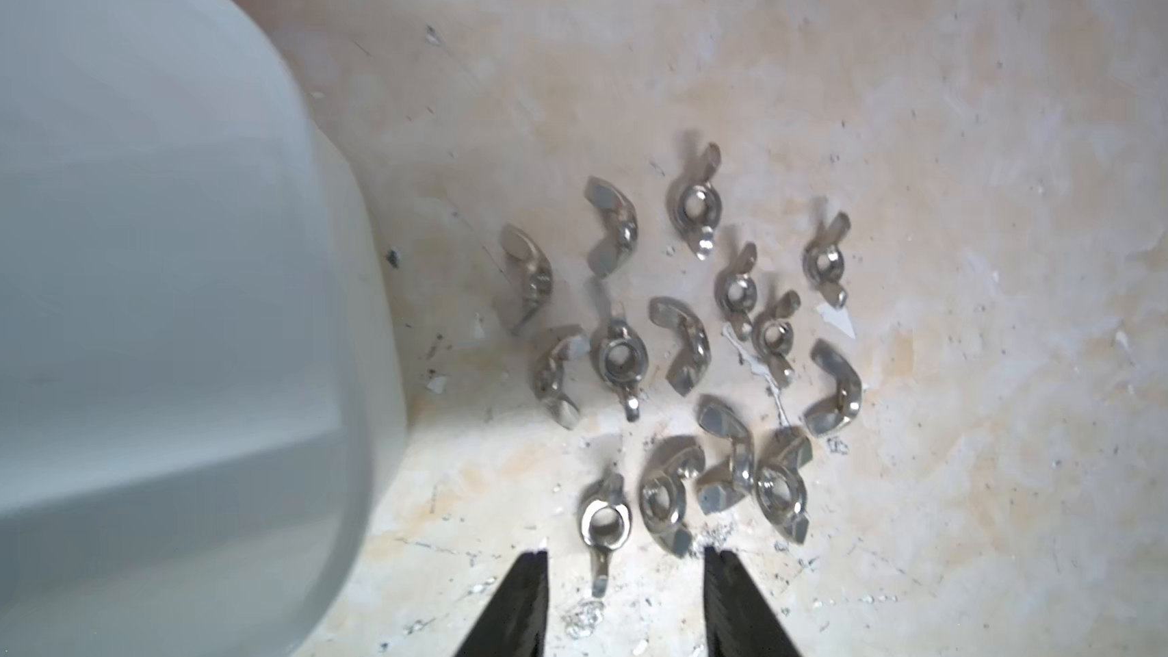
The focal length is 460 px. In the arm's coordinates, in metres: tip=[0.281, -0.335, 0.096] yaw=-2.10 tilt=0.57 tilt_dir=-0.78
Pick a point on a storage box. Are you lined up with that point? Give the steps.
Storage box: pixel (176, 256)
Going straight down, the gripper lands at: (605, 472)
Gap right in the picture ≈ -0.146 m
Gap up in the picture ≈ 0.074 m
Picture right, in the arm's axes = (cos(yaw), sin(yaw)) = (cos(-2.10), sin(-2.10)) = (-0.505, -0.863)
Picture up, in the arm's axes = (-sin(yaw), cos(yaw)) = (0.863, -0.505)
Move = gap right × picture right + gap up × picture up = -0.146 × (-0.505, -0.863) + 0.074 × (0.863, -0.505) = (0.138, 0.089) m
Goal = tip + move = (0.281, -0.335) + (0.138, 0.089) = (0.419, -0.246) m
Length of the move = √(0.138² + 0.089²) = 0.164 m
Lined up (within 0.02 m)? 0.164 ≥ 0.02, so no
